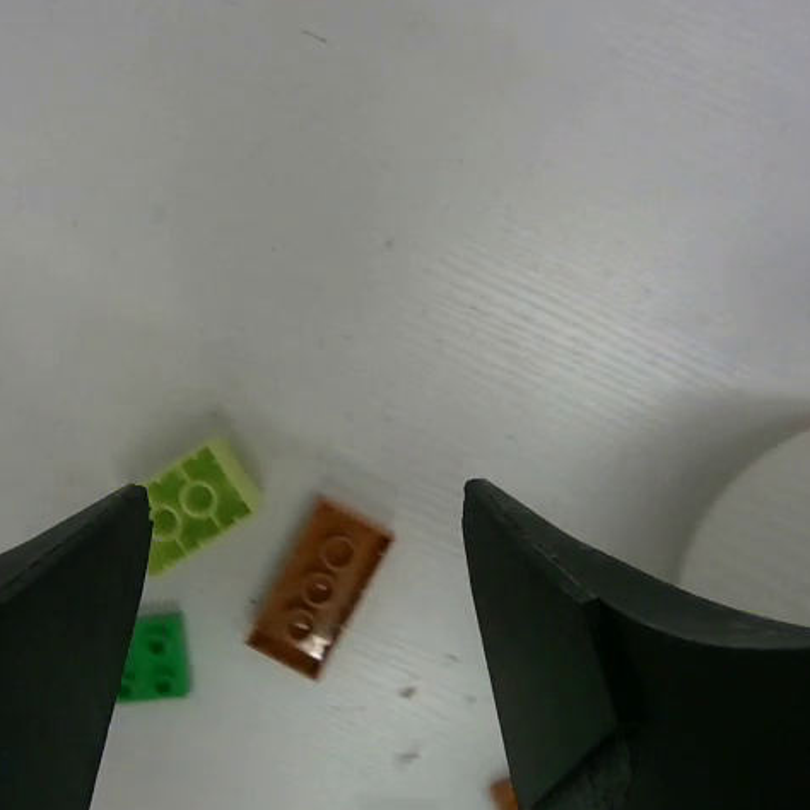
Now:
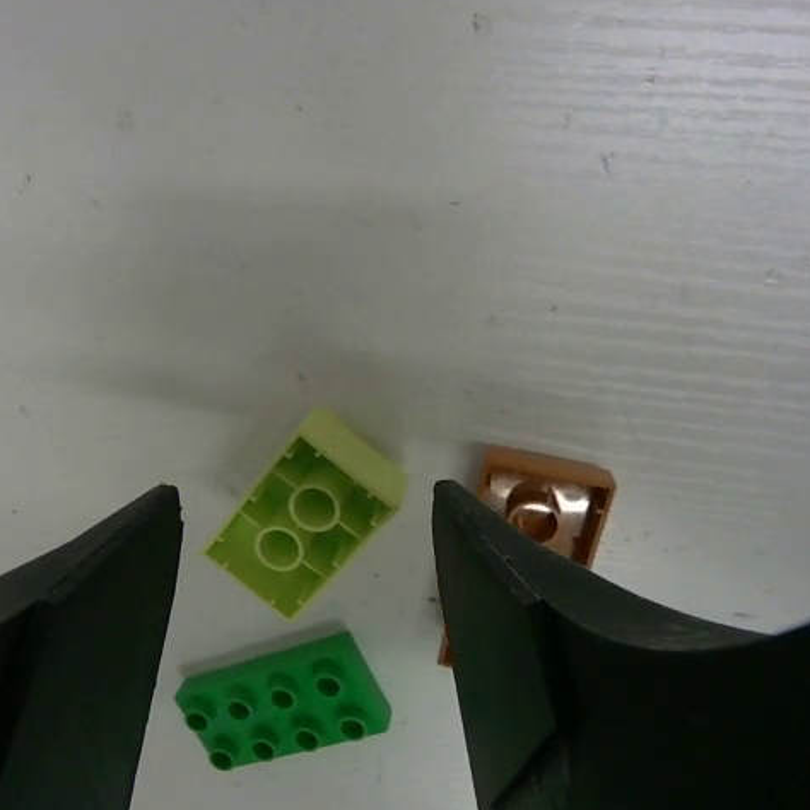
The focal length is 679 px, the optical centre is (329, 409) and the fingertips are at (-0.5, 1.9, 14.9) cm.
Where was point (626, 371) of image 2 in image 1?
[419, 472]
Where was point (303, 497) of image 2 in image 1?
[193, 490]
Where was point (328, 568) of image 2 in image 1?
[193, 545]
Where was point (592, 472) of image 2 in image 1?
[382, 528]
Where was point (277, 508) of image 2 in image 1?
[172, 493]
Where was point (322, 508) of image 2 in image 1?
[202, 501]
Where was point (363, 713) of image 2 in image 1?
[174, 676]
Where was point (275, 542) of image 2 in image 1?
[162, 518]
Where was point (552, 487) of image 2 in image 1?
[356, 531]
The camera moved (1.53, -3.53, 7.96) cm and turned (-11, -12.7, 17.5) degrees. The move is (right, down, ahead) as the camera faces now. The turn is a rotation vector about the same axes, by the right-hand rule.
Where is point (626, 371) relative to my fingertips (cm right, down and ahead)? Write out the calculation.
In image 1: (419, 472)
Lens distortion: small
With the camera's turn undone = (419, 472) rotated by (11, 12.7, -17.5) degrees = (574, 287)
Disparity in y = 287 - 371 = -84 px
Pixels from centre = 287 - 409 = -122 px
Depth = (focal length · move down - pixels from centre · move ahead) / disparity = (679 · (-3.53) - (-122) · 7.96) / (-84) = (-2396.87 - (-971.12)) / (-84) = -1425.75 / (-84) = 17.0 cm
Right of the camera = (x - centre x) · depth / focal length = (626 - 329) · 17.0 / 679 = 7.4 cm
Down from the camera = (y - centre y) · depth / focal length = (371 - 409) · 17.0 / 679 = -1.0 cm
From the fingertips = (right, down, depth) - fingertips = (7.4, -1.0, 17.0) - (-0.5, 1.9, 14.9) = (7.9, -2.9, 2.1) cm
Would closing now pinch that exact spot? no
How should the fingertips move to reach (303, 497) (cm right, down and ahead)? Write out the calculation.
In image 1: (193, 490)
Lens distortion: small
With the camera's turn undone = (193, 490) rotated by (11, 12.7, -17.5) degrees = (354, 374)
Disparity in y = 374 - 497 = -123 px
Pixels from centre = 374 - 409 = -35 px
Depth = (focal length · move down - pixels from centre · move ahead) / disparity = (679 · (-3.53) - (-35) · 7.96) / (-123) = (-2396.87 - (-278.6)) / (-123) = -2118.27 / (-123) = 17.2 cm
Right of the camera = (x - centre x) · depth / focal length = (303 - 329) · 17.2 / 679 = -0.7 cm
Down from the camera = (y - centre y) · depth / focal length = (497 - 409) · 17.2 / 679 = 2.2 cm
From the fingertips = (right, down, depth) - fingertips = (-0.7, 2.2, 17.2) - (-0.5, 1.9, 14.9) = (-0.2, 0.3, 2.3) cm
Would closing now pinch that exact spot? no
